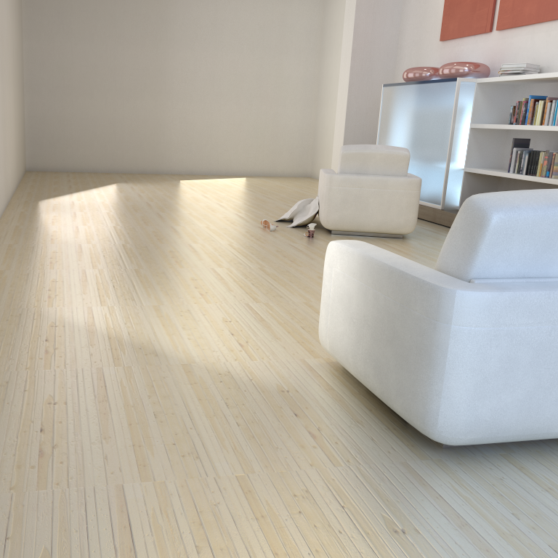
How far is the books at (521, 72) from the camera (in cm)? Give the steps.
Edges: (498, 72), (540, 70)
Actual size ≈ 41.8 cm
Size in pixels = √((540 − 498)² + (72 − 70)²) = 42 px
Focal length ≈ 640 px
Distance from the camera = focal length × actual size ÷ size in pixels = 640 × 41.8 ÷ 42 = 637.0 cm
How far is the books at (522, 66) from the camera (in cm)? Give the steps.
Edges: (501, 64), (540, 67)
Actual size ≈ 38.7 cm
Size in pixels = √((540 − 501)² + (67 − 64)²) = 39 px
Distance from the camera = focal length × actual size ÷ size in pixels = 640 × 38.7 ÷ 39 = 635.1 cm
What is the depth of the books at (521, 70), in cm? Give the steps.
Edges: (498, 70), (540, 70)
Actual size ≈ 41.8 cm
Size in pixels = 540 − 498 = 42 px
Distance from the camera = focal length × actual size ÷ size in pixels = 640 × 41.8 ÷ 42 = 637.0 cm
